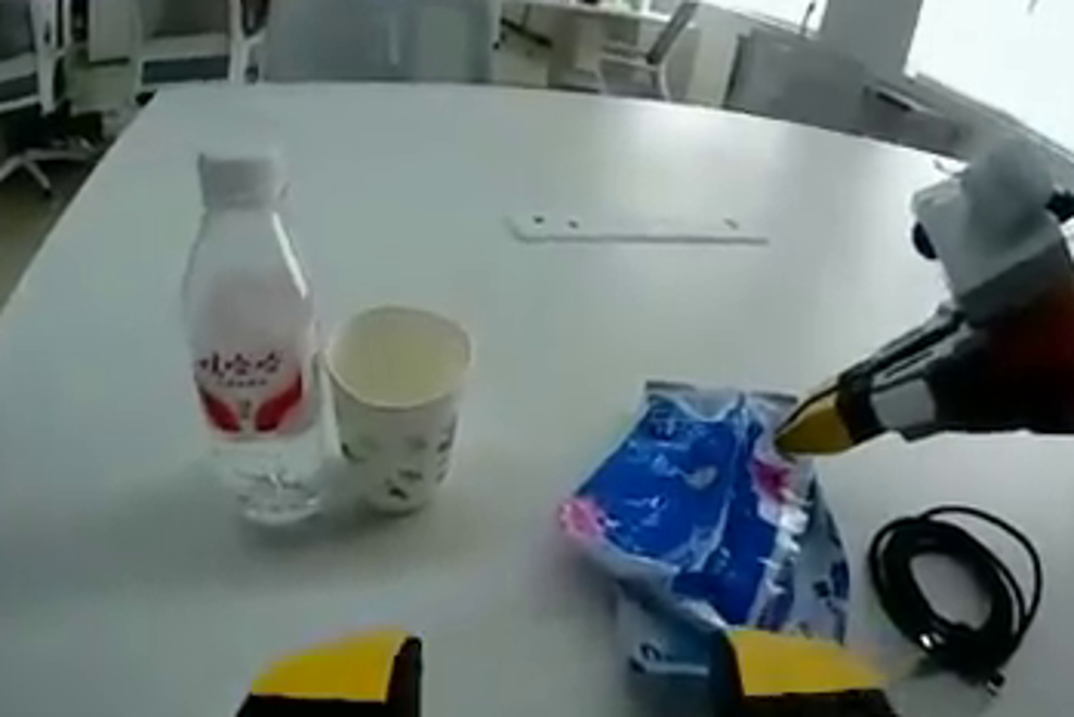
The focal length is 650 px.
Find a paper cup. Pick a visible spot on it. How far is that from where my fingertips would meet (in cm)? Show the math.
Where the fingertips would meet: at (554, 607), depth: about 12.4 cm
Paper cup: at (395, 361), depth: about 29.6 cm
Forward = object depth - fingertip depth = 29.6 - 12.4 = 17.2 cm
Right of the fingertips: about -7.7 cm
Down from the fingertips: about -4.8 cm
Distance = sqrt(forward^2 + right^2 + down^2) = sqrt(17.2^2 + (-7.7)^2 + (-4.8)^2) = 19.4 cm
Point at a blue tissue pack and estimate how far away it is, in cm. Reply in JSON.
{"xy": [715, 536], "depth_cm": 28.6}
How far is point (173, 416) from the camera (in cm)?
32.0
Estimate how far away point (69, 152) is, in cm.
215.0
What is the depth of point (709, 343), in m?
0.489
